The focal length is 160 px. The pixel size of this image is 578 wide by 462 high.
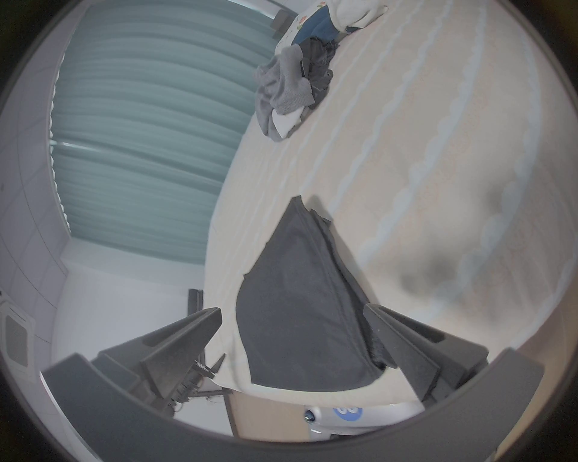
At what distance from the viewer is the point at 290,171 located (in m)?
0.301

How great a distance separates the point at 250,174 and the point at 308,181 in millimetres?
390

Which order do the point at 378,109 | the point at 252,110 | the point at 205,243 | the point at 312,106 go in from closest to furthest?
the point at 378,109, the point at 312,106, the point at 252,110, the point at 205,243

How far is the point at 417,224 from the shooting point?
4.14 inches

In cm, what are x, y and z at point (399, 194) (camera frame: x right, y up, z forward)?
(10.1, 3.3, 12.2)

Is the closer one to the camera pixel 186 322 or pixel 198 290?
pixel 186 322

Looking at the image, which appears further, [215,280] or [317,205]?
[215,280]

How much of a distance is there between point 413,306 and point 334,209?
134mm

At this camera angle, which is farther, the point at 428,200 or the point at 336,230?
the point at 336,230

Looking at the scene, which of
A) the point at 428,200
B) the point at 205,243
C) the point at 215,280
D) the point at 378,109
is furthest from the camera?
the point at 205,243

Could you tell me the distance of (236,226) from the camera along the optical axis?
0.562 m

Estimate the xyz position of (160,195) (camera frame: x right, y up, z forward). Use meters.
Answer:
(-1.496, 0.422, 1.474)

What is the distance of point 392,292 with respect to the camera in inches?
4.41

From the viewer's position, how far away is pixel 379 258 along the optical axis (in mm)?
129

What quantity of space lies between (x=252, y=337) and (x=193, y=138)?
1679 millimetres

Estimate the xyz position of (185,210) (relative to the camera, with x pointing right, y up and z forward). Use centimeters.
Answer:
(-129.0, 25.4, 173.4)

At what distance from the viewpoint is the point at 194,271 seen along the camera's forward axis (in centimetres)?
238.5

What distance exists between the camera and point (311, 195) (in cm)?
23.2

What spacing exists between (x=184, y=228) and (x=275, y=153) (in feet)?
6.786

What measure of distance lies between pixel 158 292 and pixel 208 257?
192.8 cm

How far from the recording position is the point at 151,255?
2010mm

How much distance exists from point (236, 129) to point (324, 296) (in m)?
1.632

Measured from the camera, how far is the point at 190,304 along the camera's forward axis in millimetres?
2036
